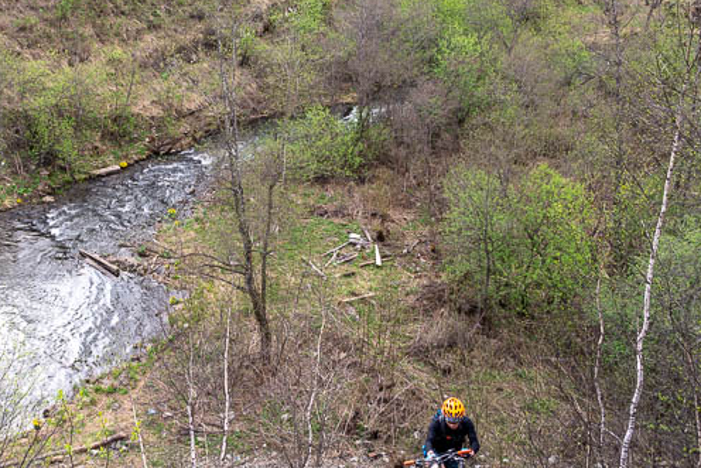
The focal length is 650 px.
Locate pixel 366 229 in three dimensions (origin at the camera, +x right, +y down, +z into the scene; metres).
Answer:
(0.55, -0.19, 26.26)

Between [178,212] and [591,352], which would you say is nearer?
[591,352]

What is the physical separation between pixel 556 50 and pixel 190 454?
76.9 ft

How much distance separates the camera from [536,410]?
56.0ft

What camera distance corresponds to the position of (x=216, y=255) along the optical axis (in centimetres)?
2279

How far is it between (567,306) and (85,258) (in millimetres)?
16271

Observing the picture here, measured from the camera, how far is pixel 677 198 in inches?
606

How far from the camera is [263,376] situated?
17.4 meters

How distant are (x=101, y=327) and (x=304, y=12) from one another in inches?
942

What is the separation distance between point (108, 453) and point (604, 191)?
52.5ft

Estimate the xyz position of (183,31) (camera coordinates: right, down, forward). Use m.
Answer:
(-10.26, -12.38, 38.20)

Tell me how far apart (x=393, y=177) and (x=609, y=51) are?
9.76m

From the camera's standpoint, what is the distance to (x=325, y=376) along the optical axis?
15710 millimetres

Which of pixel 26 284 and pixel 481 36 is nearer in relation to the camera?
pixel 26 284

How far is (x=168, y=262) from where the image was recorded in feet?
76.3

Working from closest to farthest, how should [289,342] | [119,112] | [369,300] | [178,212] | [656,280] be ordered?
[656,280]
[289,342]
[369,300]
[178,212]
[119,112]

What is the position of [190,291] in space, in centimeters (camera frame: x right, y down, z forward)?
(-556, 199, 2182)

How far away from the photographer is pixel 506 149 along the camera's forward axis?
2276cm

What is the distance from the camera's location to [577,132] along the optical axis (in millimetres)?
25453

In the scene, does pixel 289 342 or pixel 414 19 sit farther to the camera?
pixel 414 19

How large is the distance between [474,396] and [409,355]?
7.45 feet

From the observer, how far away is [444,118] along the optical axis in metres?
28.8

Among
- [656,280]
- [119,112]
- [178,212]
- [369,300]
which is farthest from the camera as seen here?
[119,112]
